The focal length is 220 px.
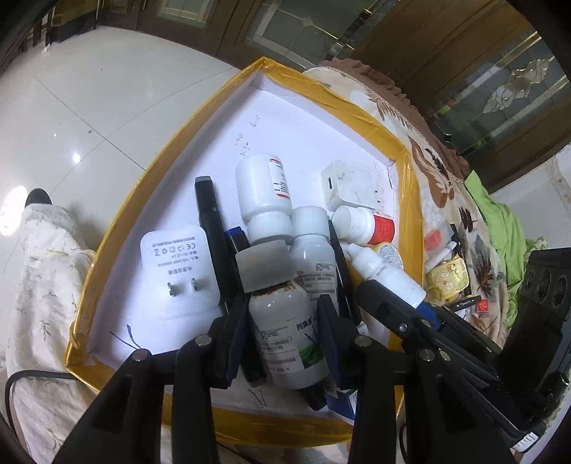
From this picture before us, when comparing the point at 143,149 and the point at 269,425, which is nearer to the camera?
the point at 269,425

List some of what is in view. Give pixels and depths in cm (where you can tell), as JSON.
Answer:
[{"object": "grey cap", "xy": [266, 266], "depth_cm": 10.8}, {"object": "tiled floor", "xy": [71, 106]}]

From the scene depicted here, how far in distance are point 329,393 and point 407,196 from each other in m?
0.22

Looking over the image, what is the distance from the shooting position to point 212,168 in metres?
0.16

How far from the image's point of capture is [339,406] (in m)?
0.12

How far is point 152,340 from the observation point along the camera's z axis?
0.11 metres

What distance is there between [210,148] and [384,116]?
1.125 ft

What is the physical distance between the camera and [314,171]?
0.21 m

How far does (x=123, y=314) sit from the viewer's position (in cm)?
10.4

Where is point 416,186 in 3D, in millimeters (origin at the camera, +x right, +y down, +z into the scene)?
(158, -66, 223)

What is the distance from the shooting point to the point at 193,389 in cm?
5.2

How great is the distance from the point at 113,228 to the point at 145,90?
0.98 metres

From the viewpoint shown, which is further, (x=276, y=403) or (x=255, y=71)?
(x=255, y=71)

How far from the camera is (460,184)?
0.42m

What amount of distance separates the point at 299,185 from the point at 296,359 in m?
0.14

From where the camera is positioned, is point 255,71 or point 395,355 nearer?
point 395,355

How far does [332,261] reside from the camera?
5.75 inches

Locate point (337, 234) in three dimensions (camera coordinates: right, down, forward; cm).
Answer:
(4.4, -0.5, 17.6)
